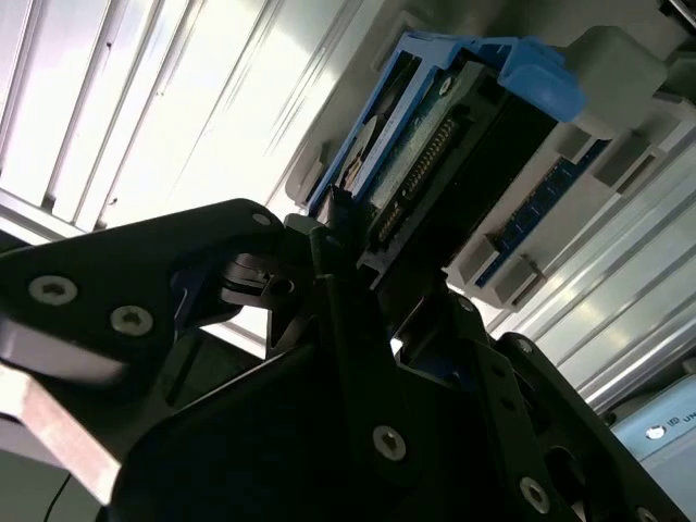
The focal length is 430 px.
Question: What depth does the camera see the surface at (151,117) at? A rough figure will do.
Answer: 30 cm

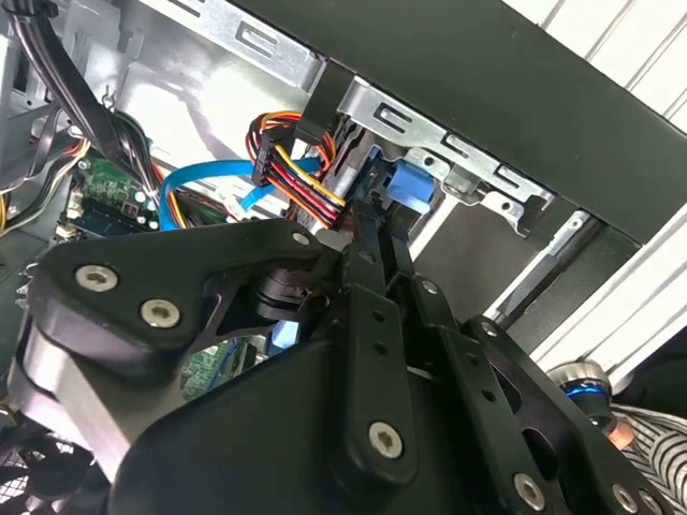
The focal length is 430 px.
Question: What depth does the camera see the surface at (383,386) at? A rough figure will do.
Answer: 7 cm

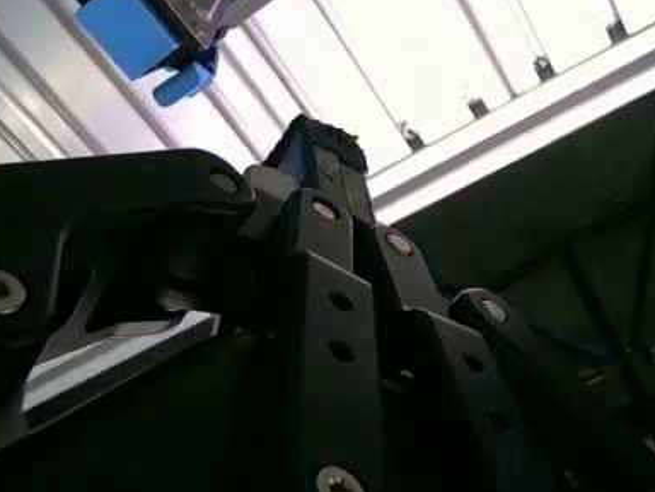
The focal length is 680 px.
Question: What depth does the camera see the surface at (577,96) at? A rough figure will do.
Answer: 38 cm

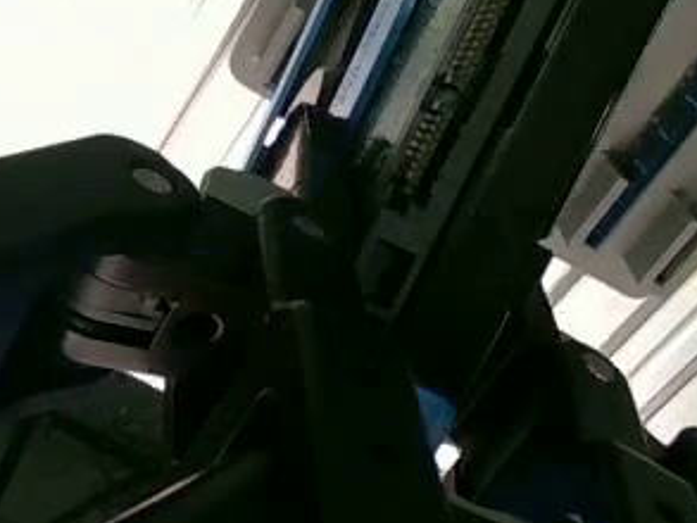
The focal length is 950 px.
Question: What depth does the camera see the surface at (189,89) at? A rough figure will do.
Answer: 38 cm

